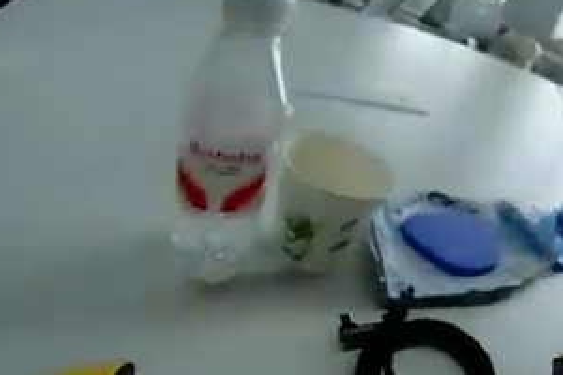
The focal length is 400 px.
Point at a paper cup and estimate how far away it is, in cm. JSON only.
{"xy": [334, 175], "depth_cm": 28.1}
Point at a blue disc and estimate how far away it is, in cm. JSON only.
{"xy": [455, 240], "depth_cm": 34.3}
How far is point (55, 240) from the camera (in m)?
0.220
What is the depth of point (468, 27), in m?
2.152
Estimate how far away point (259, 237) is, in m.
0.290
